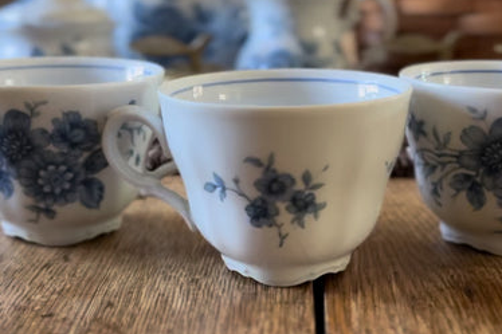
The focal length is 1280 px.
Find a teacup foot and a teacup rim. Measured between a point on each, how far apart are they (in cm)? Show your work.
Teacup foot: at (287, 271), depth ≈ 44.7 cm
Teacup rim: at (287, 75), depth ≈ 49.3 cm
Gap across the image ≈ 7.2 cm
Depth gap = 49.3 - 44.7 = 4.6 cm
Straight-line distance = √(gap across the image² + depth gap²) = √(7.2² + 4.6²) = 8.5 cm
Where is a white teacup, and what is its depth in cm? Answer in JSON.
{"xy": [275, 162], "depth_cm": 42.8}
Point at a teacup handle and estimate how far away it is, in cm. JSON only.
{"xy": [142, 176], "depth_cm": 47.4}
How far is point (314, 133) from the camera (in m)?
0.42
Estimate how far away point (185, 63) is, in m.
0.65
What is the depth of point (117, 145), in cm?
47.7
